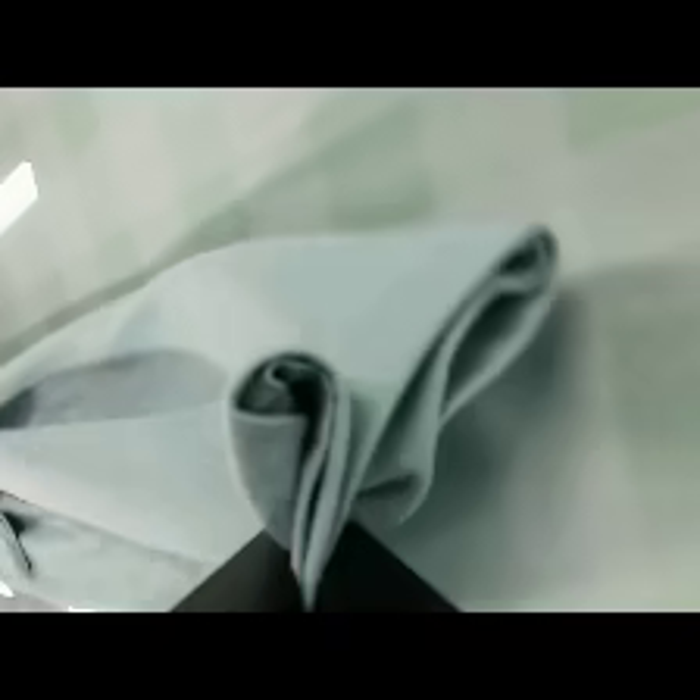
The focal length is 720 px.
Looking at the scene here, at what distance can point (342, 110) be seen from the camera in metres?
0.19

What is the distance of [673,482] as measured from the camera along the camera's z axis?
159 millimetres

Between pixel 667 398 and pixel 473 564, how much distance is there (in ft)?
0.25

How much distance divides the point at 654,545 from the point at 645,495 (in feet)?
0.04

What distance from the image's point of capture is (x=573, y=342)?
166 millimetres

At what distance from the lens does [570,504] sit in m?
0.18

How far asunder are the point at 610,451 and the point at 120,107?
0.21 meters

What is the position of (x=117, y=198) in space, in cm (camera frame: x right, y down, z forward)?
(-7.6, -7.8, 29.2)

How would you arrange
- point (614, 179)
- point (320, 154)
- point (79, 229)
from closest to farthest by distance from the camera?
point (614, 179)
point (320, 154)
point (79, 229)

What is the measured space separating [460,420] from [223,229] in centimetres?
10.8

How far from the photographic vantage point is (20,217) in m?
0.36

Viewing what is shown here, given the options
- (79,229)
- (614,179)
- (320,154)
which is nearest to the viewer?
(614,179)

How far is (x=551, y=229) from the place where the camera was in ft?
0.53

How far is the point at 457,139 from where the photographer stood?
17.0 centimetres

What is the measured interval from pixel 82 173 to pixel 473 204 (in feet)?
0.65

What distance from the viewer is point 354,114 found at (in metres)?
0.19

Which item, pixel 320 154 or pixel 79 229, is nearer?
pixel 320 154

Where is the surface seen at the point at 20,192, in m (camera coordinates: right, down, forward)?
(-0.140, -0.097, 0.355)

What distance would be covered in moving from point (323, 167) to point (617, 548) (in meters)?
0.13

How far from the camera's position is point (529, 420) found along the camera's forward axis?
7.12 inches

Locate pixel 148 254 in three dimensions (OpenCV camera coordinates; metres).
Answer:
(-0.062, -0.054, 0.285)

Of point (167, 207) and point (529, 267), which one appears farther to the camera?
point (167, 207)
